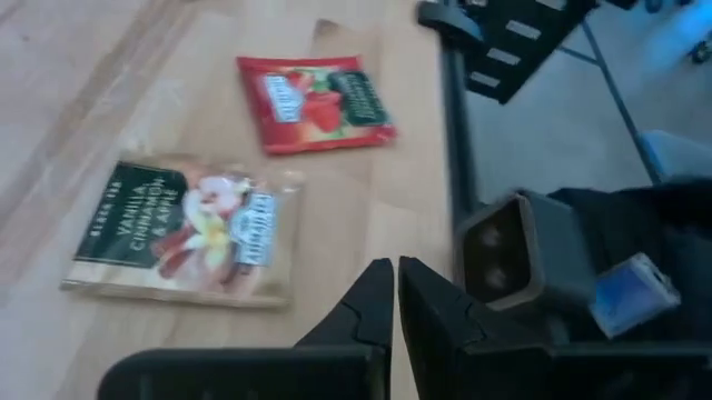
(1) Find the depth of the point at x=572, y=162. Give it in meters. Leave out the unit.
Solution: 1.574
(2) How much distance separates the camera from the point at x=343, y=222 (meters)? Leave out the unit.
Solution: 0.165
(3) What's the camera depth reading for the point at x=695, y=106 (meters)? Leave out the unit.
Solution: 2.284
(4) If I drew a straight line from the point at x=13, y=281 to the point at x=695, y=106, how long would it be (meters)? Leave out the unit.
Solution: 3.204
